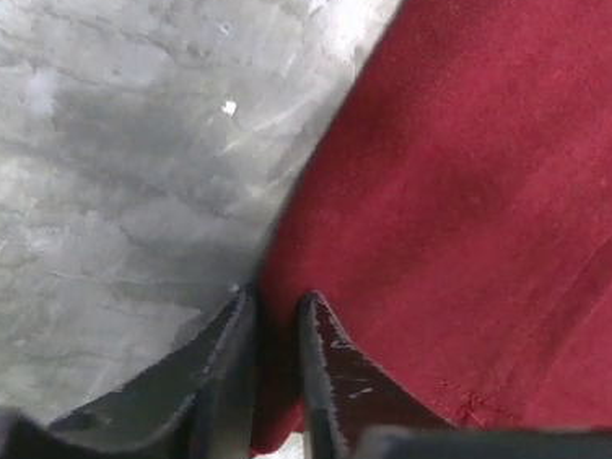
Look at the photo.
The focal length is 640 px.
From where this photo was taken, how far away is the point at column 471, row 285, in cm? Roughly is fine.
17 centimetres
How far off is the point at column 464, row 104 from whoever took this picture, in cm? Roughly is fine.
14 centimetres
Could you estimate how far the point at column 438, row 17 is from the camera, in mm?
130 millimetres
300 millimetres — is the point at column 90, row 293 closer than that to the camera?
yes
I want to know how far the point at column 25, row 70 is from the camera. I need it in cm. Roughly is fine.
11 centimetres
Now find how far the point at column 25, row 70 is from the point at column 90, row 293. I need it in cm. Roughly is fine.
5 centimetres
